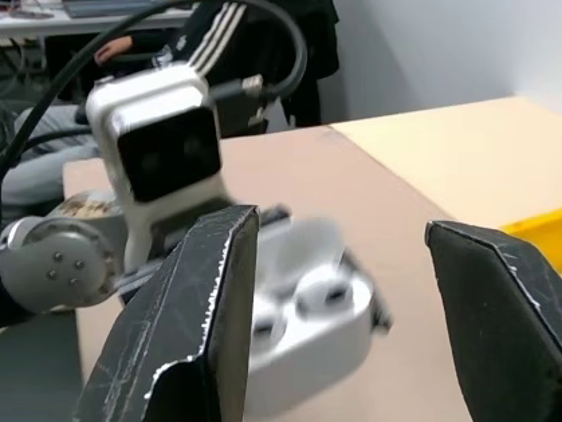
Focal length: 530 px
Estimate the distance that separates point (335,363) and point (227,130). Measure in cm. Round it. 12 cm
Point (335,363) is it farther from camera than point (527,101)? No
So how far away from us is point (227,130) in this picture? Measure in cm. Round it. 24 cm
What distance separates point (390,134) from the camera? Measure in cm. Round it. 78 cm
